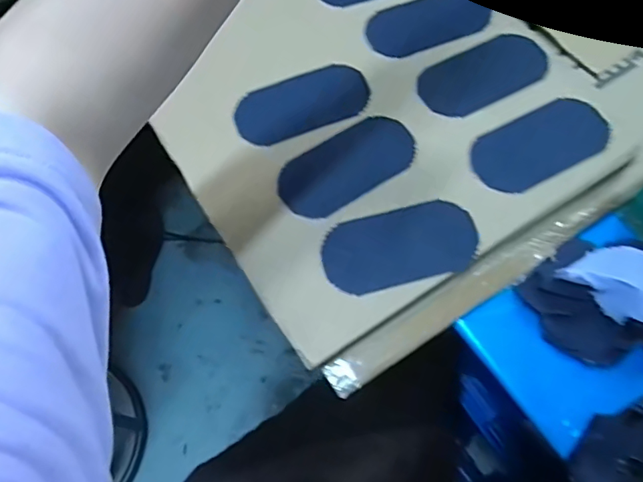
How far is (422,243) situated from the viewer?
17.26 inches

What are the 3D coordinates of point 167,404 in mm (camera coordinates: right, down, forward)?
(-339, 361, 1137)

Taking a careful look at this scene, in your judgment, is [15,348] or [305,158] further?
[305,158]

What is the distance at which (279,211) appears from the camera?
17.78 inches

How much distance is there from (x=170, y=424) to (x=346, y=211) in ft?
2.808

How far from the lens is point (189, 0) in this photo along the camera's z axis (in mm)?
247

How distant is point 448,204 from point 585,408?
200mm

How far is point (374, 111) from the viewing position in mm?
491

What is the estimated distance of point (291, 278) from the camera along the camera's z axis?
430mm

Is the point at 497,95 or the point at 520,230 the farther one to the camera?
the point at 497,95

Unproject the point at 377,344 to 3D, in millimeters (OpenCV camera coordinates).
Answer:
(46, 86, 429)

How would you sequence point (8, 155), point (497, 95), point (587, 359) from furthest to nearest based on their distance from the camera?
point (497, 95)
point (587, 359)
point (8, 155)

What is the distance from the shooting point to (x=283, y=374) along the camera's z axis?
1.143 meters

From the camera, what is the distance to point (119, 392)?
1.080 m

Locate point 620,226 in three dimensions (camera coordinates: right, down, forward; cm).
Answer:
(28.1, -1.4, 48.6)

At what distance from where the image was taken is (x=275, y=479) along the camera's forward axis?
51.2cm

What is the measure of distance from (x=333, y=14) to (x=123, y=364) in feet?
3.082

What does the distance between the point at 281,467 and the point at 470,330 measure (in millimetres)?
236

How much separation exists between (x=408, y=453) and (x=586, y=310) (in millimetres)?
258

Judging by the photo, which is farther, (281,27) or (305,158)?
(281,27)

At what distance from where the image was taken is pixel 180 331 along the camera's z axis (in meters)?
1.212

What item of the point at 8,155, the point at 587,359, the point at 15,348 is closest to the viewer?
the point at 15,348

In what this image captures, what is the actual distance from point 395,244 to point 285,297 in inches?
4.08
